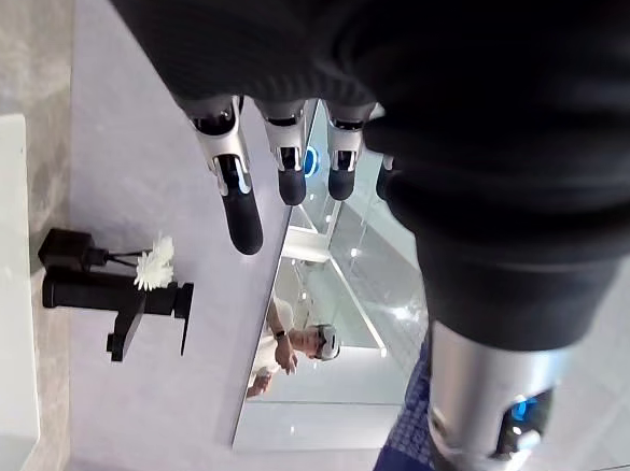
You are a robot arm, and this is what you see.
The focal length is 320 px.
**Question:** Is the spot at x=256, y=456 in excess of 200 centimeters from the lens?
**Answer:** no

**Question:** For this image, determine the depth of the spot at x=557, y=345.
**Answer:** 6.0 centimeters

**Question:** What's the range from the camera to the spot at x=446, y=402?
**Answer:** 7.6 centimeters

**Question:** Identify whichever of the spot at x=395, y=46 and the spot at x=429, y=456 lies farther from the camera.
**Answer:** the spot at x=429, y=456

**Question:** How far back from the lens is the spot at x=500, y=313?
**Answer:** 5.9 centimeters

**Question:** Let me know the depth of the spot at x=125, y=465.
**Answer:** 72.9 centimeters

